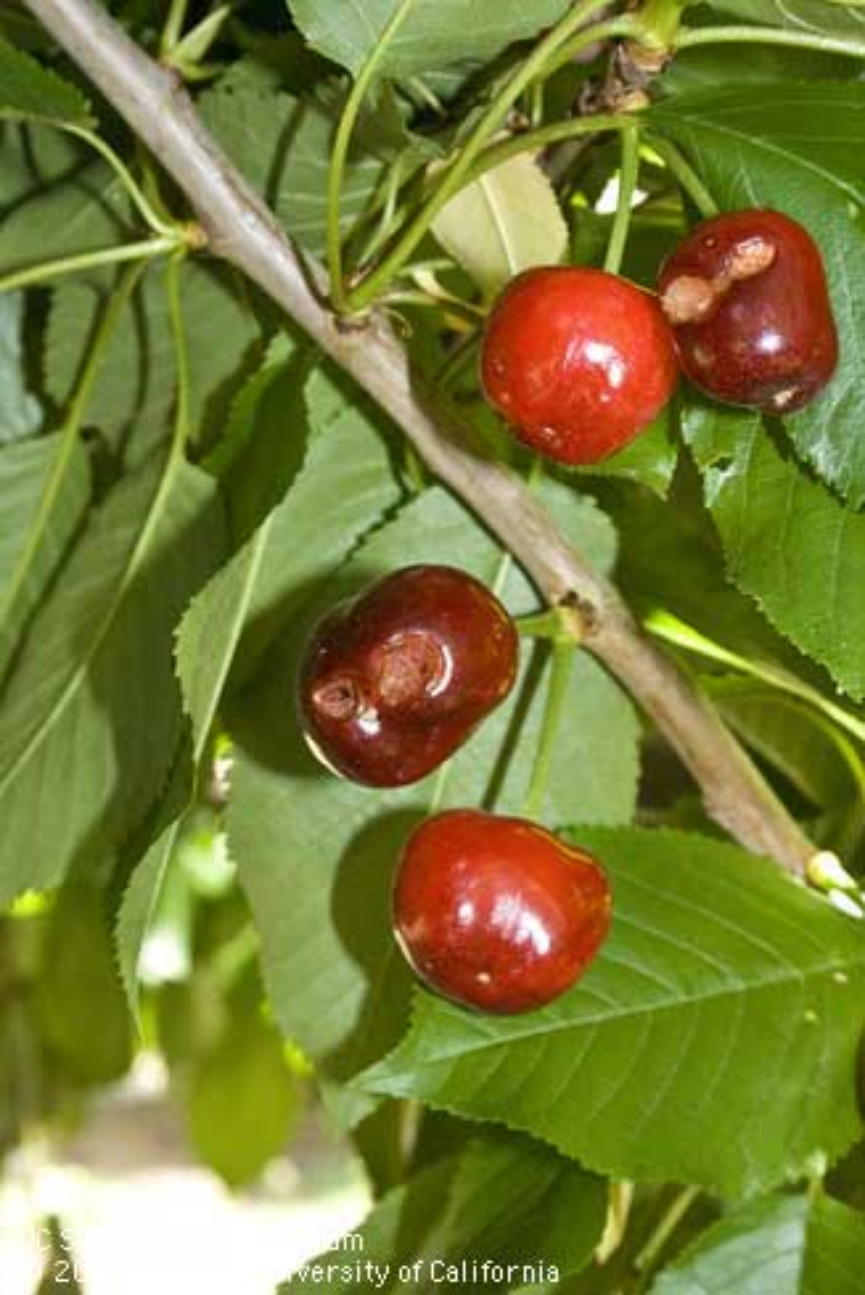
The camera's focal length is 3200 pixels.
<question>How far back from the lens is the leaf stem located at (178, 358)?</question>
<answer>~15.5 inches</answer>
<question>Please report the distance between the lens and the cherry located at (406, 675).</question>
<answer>~13.0 inches</answer>
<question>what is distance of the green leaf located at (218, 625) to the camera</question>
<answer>~14.0 inches</answer>
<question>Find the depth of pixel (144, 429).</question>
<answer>~16.6 inches</answer>
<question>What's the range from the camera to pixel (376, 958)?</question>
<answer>~15.2 inches</answer>
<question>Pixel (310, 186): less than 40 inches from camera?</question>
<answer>Yes</answer>
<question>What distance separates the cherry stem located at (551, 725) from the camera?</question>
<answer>~14.0 inches</answer>
